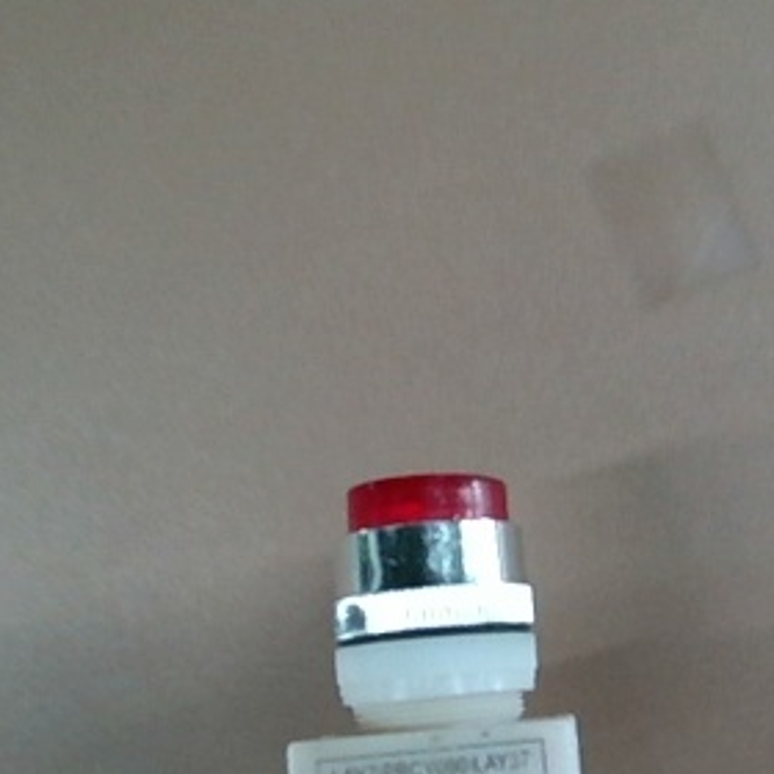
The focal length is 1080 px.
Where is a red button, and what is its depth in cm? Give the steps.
Position in the image: (402, 498)
Endpoints: (350, 505), (505, 492)
Size in pixels = sqrt((505 - 350)^2 + (505 - 492)^2) = 156 px
Physical size: about 2.2 cm
Depth = focal length * physical size / size in pixels = 1080 * 2.2 / 156 = 15.2 cm
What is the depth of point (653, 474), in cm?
19.8
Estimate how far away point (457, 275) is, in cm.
19.8
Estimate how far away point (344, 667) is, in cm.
14.3
